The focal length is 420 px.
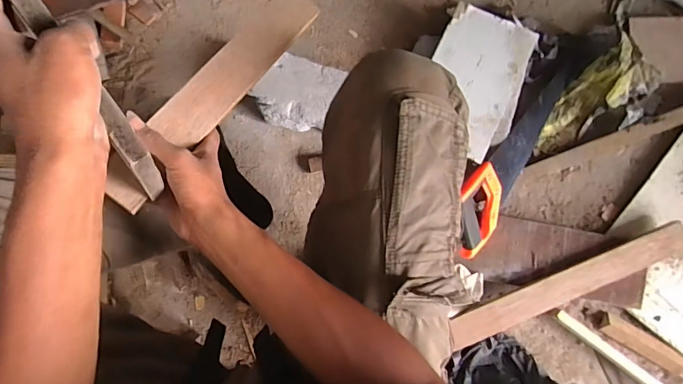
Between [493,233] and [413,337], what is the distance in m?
0.41

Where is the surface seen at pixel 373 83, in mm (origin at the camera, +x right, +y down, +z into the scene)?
(32, -111, 436)

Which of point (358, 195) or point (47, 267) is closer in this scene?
point (47, 267)

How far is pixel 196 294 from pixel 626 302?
0.76 m

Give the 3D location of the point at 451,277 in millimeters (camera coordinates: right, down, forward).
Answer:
(111, 87, 435)

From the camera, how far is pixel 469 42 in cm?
73.8

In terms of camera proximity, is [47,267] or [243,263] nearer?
[47,267]

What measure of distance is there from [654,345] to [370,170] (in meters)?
0.72

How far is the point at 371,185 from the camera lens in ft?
1.38

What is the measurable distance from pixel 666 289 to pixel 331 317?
743mm

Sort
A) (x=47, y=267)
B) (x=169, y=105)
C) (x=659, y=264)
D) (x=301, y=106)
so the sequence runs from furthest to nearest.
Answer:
(x=659, y=264) > (x=301, y=106) > (x=169, y=105) > (x=47, y=267)

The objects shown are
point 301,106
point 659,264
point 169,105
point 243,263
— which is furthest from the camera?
point 659,264

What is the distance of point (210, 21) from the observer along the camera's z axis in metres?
0.79

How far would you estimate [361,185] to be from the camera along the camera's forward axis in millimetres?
425

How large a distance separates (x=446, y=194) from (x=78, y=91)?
32.7 cm

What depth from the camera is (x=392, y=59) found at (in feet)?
1.43

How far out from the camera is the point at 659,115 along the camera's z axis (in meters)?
0.84

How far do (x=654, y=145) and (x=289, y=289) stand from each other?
2.593 ft

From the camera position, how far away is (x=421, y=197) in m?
0.41

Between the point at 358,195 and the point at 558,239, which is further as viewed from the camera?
the point at 558,239

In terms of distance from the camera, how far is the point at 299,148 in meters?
0.77

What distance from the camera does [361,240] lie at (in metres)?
0.43

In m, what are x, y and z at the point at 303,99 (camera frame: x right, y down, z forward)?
(-0.066, -0.158, 0.716)
